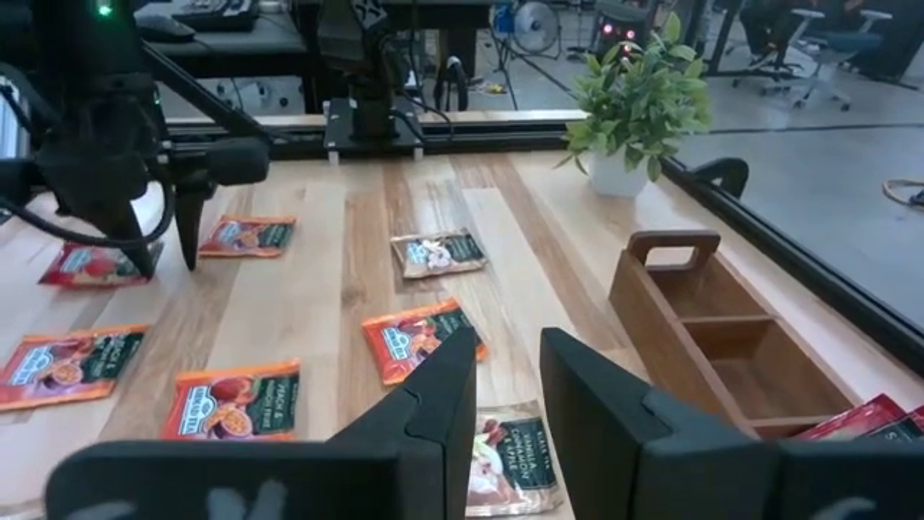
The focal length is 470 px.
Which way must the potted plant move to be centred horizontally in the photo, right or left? left
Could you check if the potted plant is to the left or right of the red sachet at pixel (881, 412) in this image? left
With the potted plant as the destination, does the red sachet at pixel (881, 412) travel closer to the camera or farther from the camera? farther
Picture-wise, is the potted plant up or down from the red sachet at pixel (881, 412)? up
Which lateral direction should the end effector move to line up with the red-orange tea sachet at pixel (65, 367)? left
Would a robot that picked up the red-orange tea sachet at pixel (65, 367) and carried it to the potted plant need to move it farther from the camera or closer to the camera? farther
